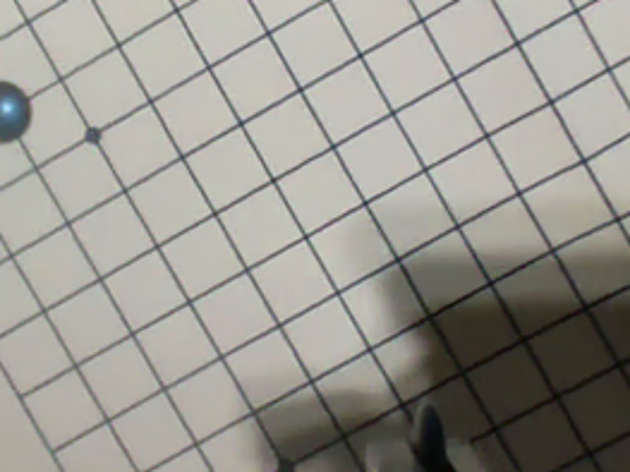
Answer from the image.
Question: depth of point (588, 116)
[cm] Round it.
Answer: About 37 centimeters

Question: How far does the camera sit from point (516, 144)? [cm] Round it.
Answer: About 38 centimeters

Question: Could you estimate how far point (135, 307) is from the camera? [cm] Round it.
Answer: About 38 centimeters

